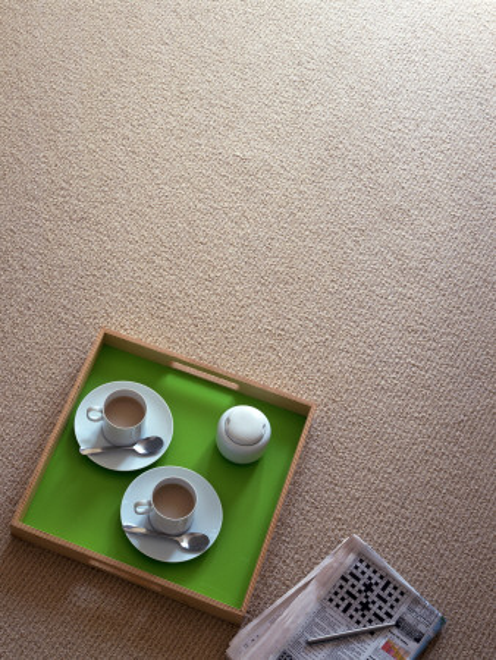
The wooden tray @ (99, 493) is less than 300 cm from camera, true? Yes.
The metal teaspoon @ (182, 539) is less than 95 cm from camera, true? No.
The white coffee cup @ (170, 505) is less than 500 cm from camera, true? Yes.
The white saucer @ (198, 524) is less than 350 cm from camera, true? Yes.
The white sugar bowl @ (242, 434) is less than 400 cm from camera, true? Yes.
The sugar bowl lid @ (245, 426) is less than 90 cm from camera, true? No.
